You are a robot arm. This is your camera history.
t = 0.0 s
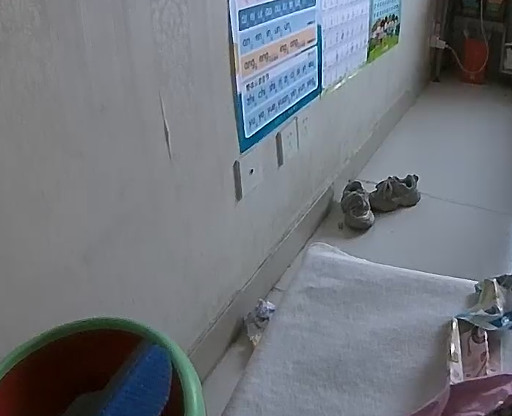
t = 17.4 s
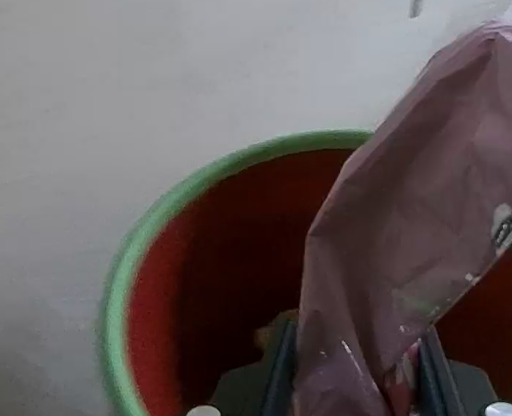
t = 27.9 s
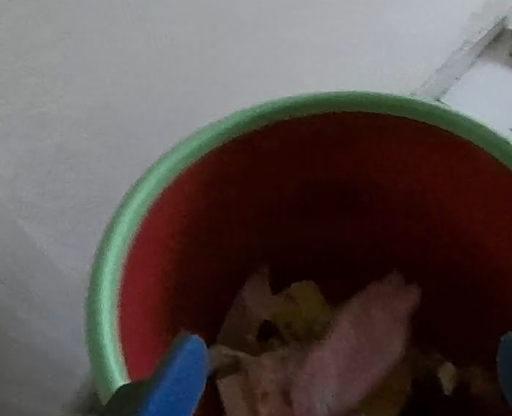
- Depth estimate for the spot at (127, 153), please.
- 13.5 inches
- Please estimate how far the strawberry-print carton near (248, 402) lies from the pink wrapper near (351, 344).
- 3.4 inches
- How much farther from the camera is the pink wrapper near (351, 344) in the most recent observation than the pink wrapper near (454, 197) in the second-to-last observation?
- 8.4 inches
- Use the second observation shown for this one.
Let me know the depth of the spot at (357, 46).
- 23.3 inches
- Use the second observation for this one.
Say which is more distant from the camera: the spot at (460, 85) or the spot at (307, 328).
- The spot at (307, 328)
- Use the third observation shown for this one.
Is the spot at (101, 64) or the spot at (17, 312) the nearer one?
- The spot at (101, 64)
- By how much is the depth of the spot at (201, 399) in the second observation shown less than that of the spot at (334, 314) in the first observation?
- 5.0 inches
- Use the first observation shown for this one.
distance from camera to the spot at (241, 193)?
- 37.2 inches
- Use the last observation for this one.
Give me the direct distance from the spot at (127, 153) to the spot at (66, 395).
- 11.5 inches
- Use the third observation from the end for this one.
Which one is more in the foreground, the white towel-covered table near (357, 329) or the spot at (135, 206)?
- The white towel-covered table near (357, 329)
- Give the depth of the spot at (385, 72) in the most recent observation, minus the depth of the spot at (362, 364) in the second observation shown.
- 21.4 inches
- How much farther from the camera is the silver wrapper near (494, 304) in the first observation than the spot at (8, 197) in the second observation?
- 4.4 inches
